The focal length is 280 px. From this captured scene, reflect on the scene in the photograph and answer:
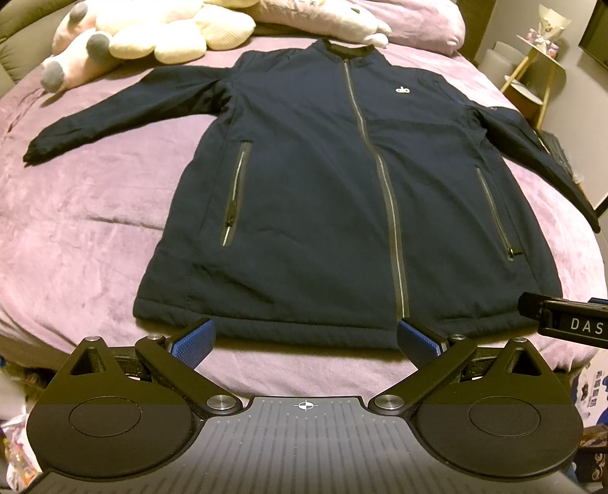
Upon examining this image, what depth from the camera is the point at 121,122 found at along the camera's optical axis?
1.282 feet

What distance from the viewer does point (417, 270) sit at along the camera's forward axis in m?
0.286

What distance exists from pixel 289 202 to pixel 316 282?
9.6 centimetres

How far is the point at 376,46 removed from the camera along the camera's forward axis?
0.716 m

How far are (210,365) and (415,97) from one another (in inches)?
22.76

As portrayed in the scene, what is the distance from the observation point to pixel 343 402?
6.2 cm

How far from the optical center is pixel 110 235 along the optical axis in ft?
0.957

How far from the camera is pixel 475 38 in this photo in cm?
223.4

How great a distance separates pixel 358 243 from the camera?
29.2 cm

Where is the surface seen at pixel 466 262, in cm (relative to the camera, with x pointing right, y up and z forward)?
(18.2, -1.2, 29.2)

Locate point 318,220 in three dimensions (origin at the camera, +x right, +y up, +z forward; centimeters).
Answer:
(1.0, 3.4, 29.9)

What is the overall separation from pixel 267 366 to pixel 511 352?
21.2cm

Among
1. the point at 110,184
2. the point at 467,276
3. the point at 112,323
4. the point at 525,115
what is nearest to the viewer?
the point at 112,323

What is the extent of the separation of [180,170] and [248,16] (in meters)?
0.627

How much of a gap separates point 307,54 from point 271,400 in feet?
2.239

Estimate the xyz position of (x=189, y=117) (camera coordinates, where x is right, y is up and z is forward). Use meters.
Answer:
(-0.209, 0.234, 0.426)

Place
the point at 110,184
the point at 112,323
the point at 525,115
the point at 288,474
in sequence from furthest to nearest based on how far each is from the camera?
the point at 525,115, the point at 110,184, the point at 112,323, the point at 288,474

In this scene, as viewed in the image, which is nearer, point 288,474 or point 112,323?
point 288,474

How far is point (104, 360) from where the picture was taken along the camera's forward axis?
0.067 meters

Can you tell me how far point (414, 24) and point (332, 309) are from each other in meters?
1.050

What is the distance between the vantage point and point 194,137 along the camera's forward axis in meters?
0.394

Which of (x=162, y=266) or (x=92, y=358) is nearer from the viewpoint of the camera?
(x=92, y=358)
